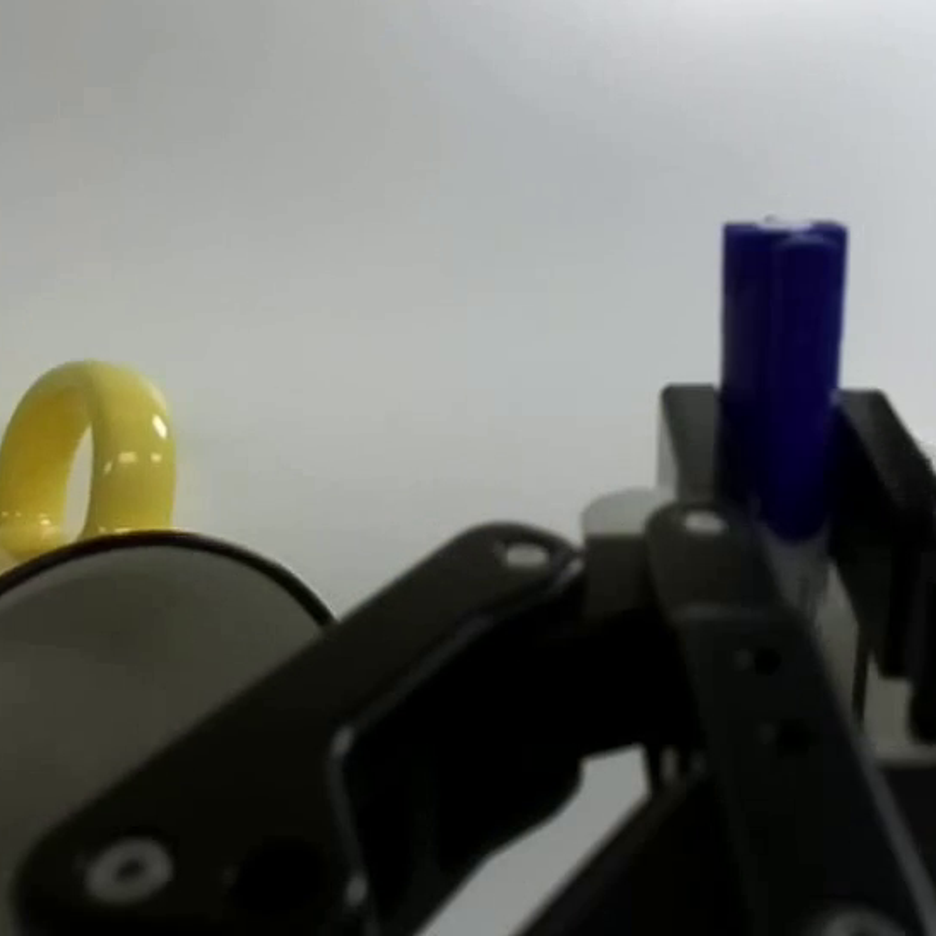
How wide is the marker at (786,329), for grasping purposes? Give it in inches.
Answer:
0.5 in
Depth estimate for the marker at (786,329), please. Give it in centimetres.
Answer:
14.5 cm
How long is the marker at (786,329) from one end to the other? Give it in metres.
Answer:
0.037 m
